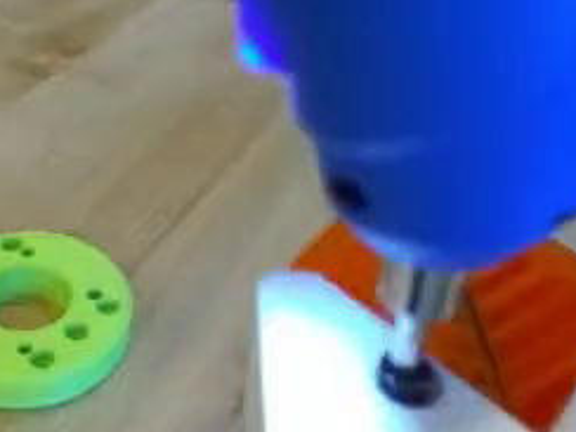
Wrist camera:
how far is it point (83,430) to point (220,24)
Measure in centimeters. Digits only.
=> 36.5
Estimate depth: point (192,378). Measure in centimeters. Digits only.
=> 36.4
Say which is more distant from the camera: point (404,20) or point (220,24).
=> point (220,24)
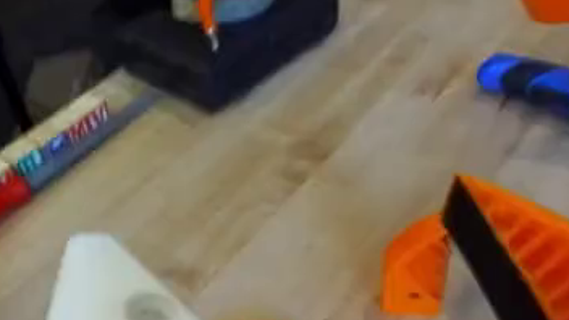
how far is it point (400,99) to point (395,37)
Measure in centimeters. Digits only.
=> 12.7
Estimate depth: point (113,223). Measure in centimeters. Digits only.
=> 52.6
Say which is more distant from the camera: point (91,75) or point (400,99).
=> point (91,75)
